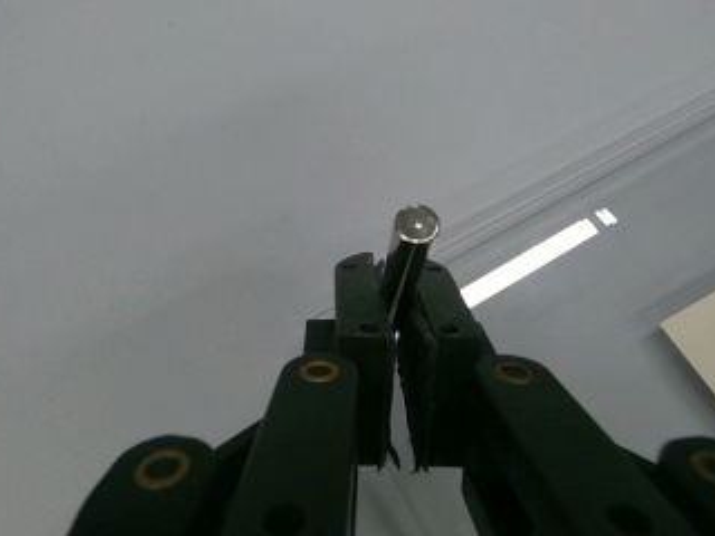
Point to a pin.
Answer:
(412, 246)

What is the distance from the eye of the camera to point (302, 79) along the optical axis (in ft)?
0.569

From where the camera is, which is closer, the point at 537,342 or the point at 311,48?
the point at 537,342

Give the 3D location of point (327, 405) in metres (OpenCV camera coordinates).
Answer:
(-0.004, 0.018, 0.065)

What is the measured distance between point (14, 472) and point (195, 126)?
0.114 m

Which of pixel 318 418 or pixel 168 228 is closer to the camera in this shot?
pixel 318 418

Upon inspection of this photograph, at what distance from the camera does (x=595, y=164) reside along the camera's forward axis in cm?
16.2

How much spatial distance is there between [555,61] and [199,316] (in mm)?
154

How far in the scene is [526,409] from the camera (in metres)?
0.065

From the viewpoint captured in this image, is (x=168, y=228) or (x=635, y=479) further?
(x=168, y=228)

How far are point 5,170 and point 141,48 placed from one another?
66 millimetres

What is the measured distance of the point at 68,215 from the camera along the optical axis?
14.8 cm

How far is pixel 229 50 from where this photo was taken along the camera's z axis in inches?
7.02

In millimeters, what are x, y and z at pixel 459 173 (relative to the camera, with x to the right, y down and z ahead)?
(33, -31, 159)

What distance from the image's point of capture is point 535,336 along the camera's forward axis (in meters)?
0.137

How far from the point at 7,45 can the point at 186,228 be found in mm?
112

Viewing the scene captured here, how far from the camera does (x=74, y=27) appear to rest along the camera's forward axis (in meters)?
0.181

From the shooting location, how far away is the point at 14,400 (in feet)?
0.409
